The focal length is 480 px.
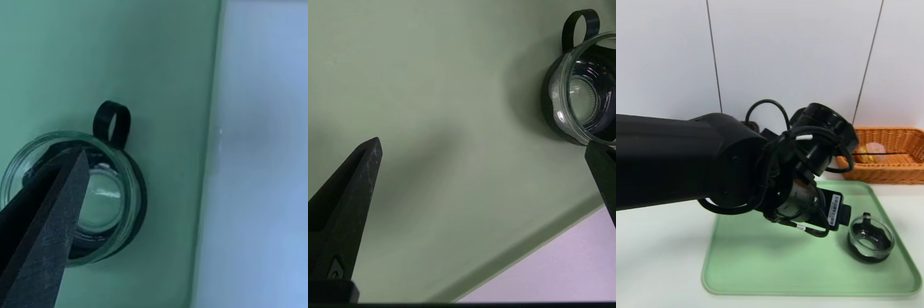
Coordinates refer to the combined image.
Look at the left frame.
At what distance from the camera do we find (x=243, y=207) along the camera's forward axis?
0.298 metres

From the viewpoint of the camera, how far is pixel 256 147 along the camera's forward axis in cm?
30.0

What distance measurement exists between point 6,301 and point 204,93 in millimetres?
250

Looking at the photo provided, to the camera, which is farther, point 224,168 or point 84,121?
point 84,121

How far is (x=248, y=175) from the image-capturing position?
0.983ft

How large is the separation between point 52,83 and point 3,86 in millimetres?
36

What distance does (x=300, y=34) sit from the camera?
30.3 cm

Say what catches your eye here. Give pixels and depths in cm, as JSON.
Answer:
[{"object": "dish", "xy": [107, 200], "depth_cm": 32.0}]

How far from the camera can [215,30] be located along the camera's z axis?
0.317 metres

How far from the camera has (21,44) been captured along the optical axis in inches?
13.83

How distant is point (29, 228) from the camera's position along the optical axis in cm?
9.4

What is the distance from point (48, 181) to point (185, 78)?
22.0 cm

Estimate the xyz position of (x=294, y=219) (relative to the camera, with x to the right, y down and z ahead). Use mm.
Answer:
(88, 41, 288)

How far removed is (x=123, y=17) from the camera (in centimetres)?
33.5

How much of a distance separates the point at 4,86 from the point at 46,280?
0.275m

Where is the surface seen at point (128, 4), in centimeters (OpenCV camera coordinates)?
(-1.6, -10.1, 33.5)

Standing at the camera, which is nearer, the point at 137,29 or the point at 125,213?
the point at 125,213

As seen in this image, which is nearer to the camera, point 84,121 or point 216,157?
point 216,157
